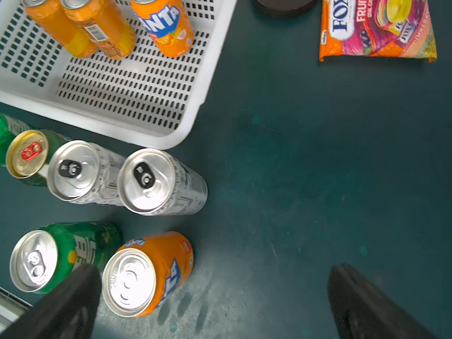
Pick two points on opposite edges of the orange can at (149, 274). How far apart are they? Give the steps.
True size ~ 6.5 cm
Edges: (122, 246), (169, 295)
Size in pixels = sqrt((169 - 122)**2 + (295 - 246)**2) = 68 px
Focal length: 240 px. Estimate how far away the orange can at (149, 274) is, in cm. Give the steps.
Depth = focal length * true size / size in pixels = 240 * 6.5 / 68 = 22.9 cm
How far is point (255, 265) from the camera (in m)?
0.317
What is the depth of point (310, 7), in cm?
39.5
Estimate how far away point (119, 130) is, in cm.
27.9
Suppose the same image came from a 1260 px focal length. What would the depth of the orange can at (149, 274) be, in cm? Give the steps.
Depth = focal length * true size / size in pixels = 1260 * 6.5 / 68 = 120.4 cm
